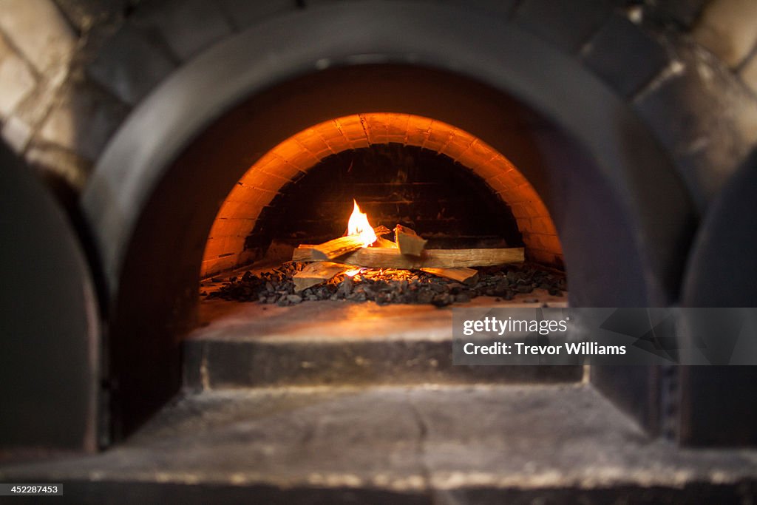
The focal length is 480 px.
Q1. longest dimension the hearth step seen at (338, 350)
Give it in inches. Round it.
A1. ~19 inches.

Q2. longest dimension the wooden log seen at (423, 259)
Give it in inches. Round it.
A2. ~17 inches.

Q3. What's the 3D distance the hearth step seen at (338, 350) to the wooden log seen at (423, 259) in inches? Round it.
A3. ~14 inches.

